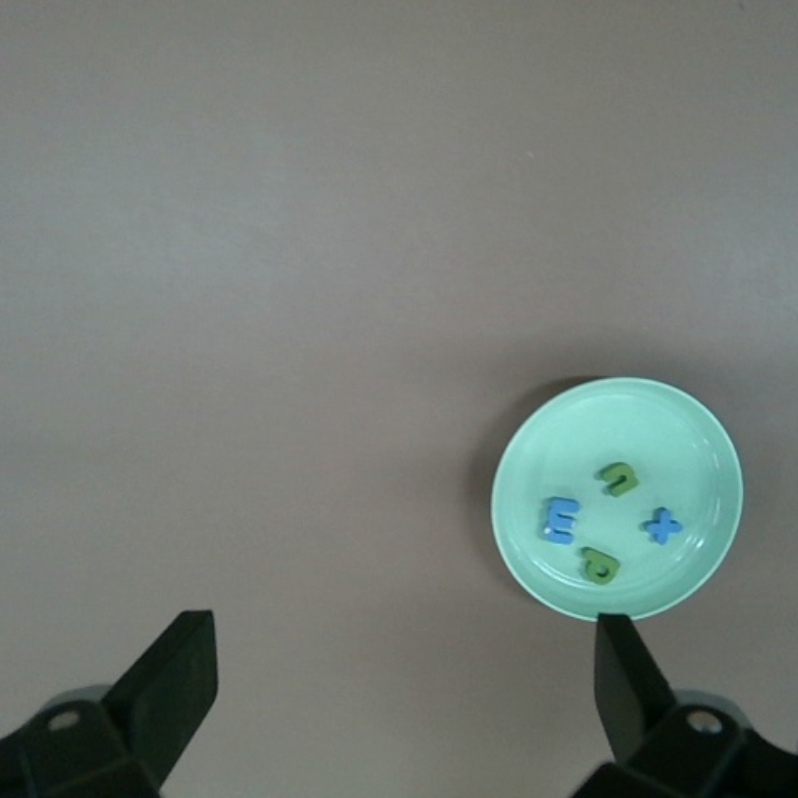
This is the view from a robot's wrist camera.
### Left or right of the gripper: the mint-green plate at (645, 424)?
The answer is right.

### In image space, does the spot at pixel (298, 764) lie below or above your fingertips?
In the photo, the spot at pixel (298, 764) is below the fingertips.

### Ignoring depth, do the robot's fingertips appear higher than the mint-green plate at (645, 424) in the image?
No.

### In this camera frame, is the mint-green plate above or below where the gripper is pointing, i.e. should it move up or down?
Camera frame says up.

